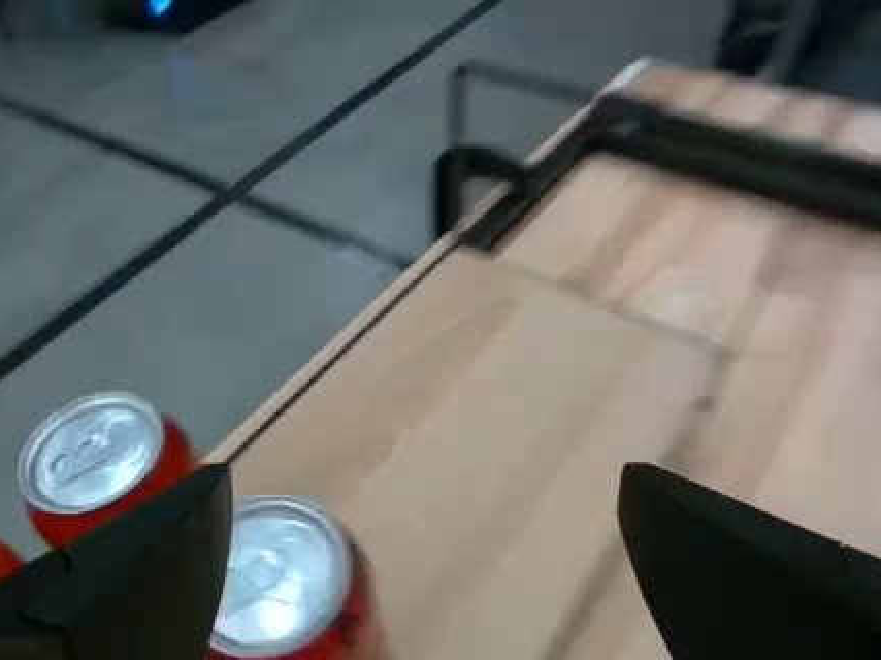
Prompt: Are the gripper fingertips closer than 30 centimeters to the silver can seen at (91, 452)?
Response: Yes

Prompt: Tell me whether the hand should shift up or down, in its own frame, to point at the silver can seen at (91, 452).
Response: Down

